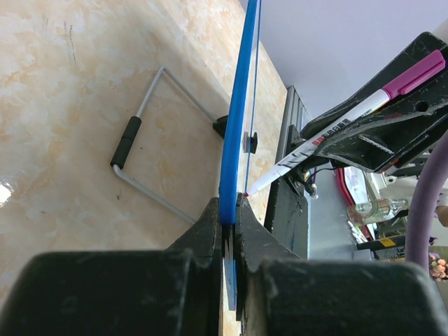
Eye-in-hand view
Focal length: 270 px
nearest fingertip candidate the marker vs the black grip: The black grip
